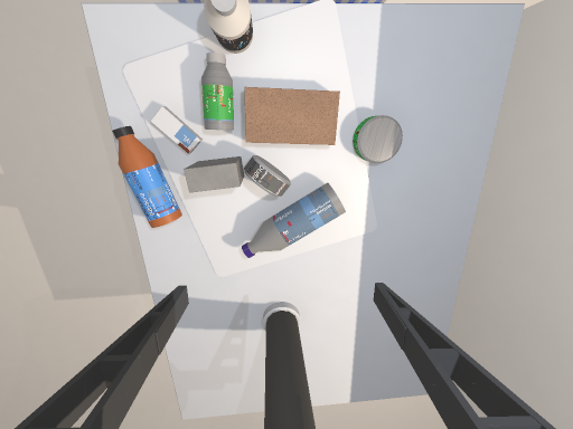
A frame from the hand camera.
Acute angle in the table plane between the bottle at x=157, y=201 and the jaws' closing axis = 74 deg
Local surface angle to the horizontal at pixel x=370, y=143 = 0 deg
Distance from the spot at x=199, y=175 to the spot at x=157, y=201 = 0.109 meters
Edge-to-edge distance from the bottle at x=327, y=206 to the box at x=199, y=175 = 0.092 meters
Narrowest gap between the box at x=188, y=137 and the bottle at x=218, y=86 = 0.021 meters
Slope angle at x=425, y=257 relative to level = 0 deg
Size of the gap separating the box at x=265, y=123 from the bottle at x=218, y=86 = 0.020 meters
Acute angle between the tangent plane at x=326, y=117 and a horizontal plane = 0 deg
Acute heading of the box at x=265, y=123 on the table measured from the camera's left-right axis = 2 deg
